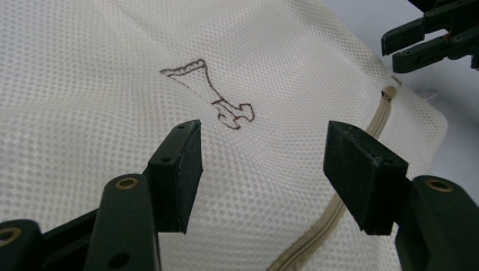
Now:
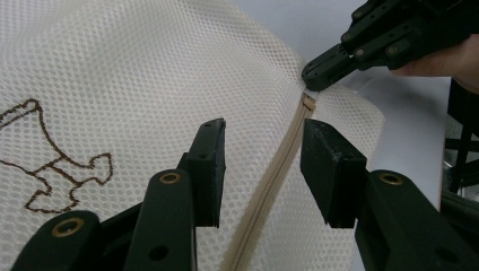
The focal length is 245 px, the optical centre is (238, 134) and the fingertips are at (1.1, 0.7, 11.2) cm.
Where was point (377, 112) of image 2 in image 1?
[442, 118]
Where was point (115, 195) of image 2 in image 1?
[260, 130]
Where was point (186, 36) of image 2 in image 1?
[295, 33]
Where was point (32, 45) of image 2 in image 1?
[197, 26]
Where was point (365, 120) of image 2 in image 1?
[431, 124]
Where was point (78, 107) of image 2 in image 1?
[228, 70]
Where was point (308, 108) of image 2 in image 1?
[388, 98]
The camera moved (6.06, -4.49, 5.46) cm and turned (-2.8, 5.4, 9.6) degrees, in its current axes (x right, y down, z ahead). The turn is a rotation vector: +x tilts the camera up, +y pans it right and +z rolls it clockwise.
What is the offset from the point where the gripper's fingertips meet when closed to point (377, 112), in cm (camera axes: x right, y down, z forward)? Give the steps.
In image 1: (442, 118)
Lens distortion: small
Corrected for the turn = (442, 118) rotated by (2.8, -5.4, -9.6) degrees = (401, 78)
Shift in y = 78 − 112 = -34 px
Pixels from centre = 78 − 134 = -56 px
Depth = (focal length × move down − pixels from centre × move ahead) / shift = (245 × (-4.49) − (-56) × 5.46) / (-34) = (-1100.05 − (-305.76)) / (-34) = -794.29 / (-34) = 23.4 cm
Right of the camera ≈ 13.4 cm
Down from the camera ≈ -2.2 cm
From the fingertips = (right, down, depth) − fingertips = (13.4, -2.2, 23.4) − (1.1, 0.7, 11.2) = (12.3, -2.9, 12.2) cm
Between the fingers? no
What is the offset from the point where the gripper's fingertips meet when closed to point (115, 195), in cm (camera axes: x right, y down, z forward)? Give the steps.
In image 1: (260, 130)
Lens distortion: small
Corrected for the turn = (260, 130) rotated by (2.8, -5.4, -9.6) degrees = (235, 116)
Shift in x = 235 − 115 = 120 px
Pixels from centre = 235 − 238 = -3 px
Depth = (focal length × move right − pixels from centre × move ahead) / shift = (245 × 6.06 − (-3) × 5.46) / 120 = (1484.7 − (-16.38)) / 120 = 1501.08 / 120 = 12.5 cm
Right of the camera = (x − centre x) × depth / focal length = (115 − 238) × 12.5 / 245 = -6.3 cm
Down from the camera = (y − centre y) × depth / focal length = (195 − 134) × 12.5 / 245 = 3.1 cm
From the fingertips = (right, down, depth) − fingertips = (-6.3, 3.1, 12.5) − (1.1, 0.7, 11.2) = (-7.4, 2.4, 1.3) cm
Between the fingers? no
